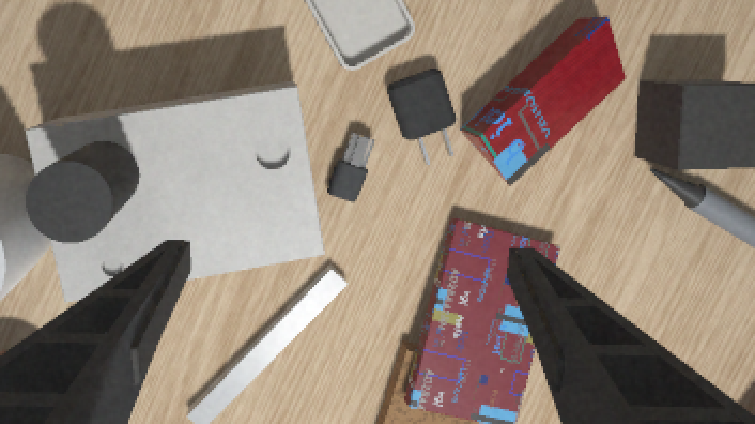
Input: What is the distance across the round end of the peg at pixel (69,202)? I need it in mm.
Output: 29
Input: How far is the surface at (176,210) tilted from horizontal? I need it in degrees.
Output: 0
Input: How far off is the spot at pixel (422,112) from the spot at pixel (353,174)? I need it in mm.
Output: 45
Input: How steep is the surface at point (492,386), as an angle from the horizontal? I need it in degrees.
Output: 9
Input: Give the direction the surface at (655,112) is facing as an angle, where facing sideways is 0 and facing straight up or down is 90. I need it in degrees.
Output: 0
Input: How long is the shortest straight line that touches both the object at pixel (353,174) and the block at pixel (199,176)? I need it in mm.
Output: 8
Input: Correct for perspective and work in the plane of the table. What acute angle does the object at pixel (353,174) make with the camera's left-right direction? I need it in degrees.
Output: 69
